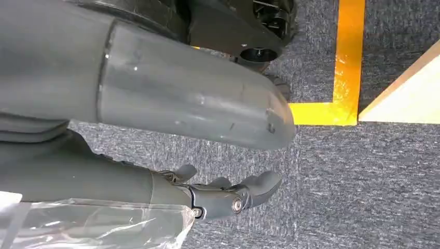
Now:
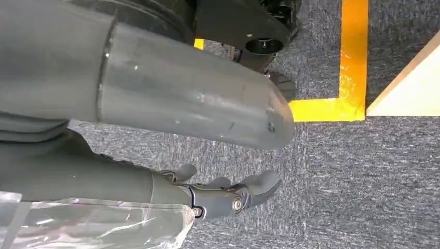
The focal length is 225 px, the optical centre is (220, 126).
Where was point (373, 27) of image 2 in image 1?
[368, 33]
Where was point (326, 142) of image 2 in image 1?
[318, 146]
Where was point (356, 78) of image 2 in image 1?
[350, 83]
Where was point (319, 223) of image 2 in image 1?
[309, 224]
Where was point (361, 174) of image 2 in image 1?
[352, 178]
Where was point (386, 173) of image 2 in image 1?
[375, 177]
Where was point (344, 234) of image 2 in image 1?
[333, 236]
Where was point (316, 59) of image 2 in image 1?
[312, 63]
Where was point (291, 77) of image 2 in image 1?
[287, 80]
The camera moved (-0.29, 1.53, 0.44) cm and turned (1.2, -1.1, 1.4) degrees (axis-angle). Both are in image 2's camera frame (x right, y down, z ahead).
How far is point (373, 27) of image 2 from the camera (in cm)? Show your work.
In image 1: (368, 33)
Lens distortion: small
Corrected for the turn = (368, 33) rotated by (-1.2, 1.1, -1.4) degrees = (371, 34)
Disparity in y = 34 - 27 = 7 px, too small to triangulate
Depth: about 56.6 cm
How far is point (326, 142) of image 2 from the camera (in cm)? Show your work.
In image 1: (318, 146)
Lens distortion: small
Corrected for the turn = (318, 146) rotated by (-1.2, 1.1, -1.4) degrees = (324, 148)
Disparity in y = 148 - 142 = 6 px, too small to triangulate
Depth: about 57.9 cm
